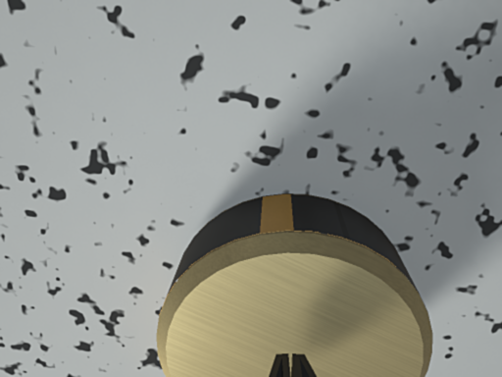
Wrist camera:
the can forward offset from the gripper tips along the gripper's axis ... 7 millimetres
claw alignment to the can ... 1 millimetre right, then 21 millimetres up
point column 13, row 245 left-right relation to gripper ... left
point column 13, row 245 distance along gripper axis ... 48 millimetres
point column 165, row 139 alignment move from the gripper axis ... 40 millimetres left, then 55 millimetres up
fingers to point column 165, row 139 forward along the tool axis ... 45 millimetres
